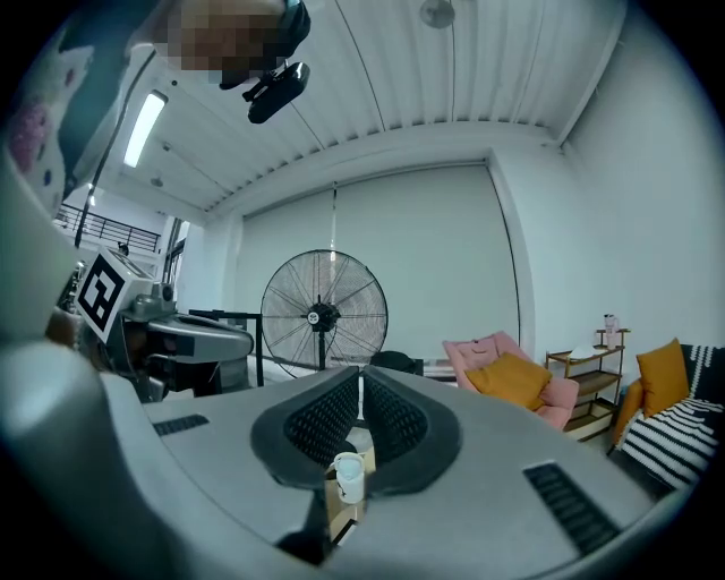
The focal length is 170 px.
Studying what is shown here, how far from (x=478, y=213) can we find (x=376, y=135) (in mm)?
1350

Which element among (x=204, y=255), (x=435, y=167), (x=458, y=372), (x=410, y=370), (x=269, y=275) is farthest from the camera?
(x=204, y=255)

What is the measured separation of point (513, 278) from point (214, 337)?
1.835 m

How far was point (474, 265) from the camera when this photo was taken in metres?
1.361

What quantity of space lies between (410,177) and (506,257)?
4.151ft

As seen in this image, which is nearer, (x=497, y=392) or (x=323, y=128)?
(x=497, y=392)

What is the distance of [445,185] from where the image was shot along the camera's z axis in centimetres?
151.7

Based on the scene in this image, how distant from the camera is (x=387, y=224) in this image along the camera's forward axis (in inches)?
65.19

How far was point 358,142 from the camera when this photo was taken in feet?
5.153

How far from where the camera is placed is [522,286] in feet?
3.712

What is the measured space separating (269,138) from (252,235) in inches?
55.28

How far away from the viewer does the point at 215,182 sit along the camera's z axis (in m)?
1.889

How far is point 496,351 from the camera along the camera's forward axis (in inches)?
40.30

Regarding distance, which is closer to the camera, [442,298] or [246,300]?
[442,298]

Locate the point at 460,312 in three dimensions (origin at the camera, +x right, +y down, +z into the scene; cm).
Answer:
(83.4, 22.8, 135.6)

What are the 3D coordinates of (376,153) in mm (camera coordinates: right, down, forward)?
(135, -1376, 1523)

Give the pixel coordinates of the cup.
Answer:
[348,477]

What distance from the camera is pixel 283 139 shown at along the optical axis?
1.502 meters
